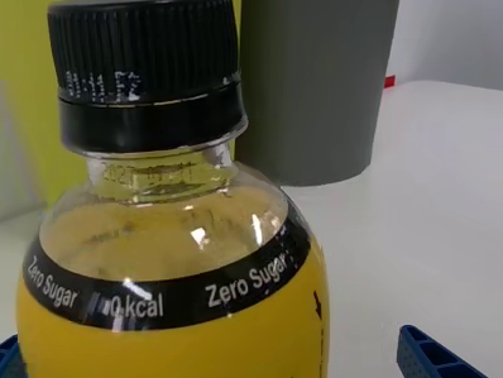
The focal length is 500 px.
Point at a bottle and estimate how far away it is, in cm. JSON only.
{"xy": [175, 340], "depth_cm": 7.5}
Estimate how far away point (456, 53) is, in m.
0.844
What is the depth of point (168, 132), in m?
0.075
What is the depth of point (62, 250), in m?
0.082
